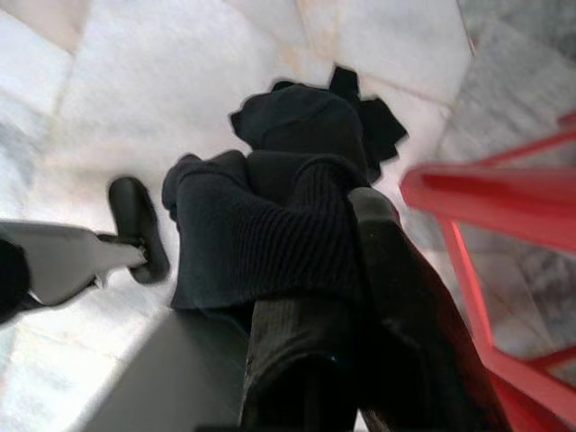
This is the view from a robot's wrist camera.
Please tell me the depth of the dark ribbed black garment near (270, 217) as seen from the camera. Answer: 0.068 m
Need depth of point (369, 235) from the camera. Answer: 0.066 m
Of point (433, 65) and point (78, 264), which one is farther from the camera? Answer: Point (433, 65)
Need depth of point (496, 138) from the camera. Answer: 0.608 m
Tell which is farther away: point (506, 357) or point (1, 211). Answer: Point (1, 211)
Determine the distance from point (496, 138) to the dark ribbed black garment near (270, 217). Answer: 0.655 m
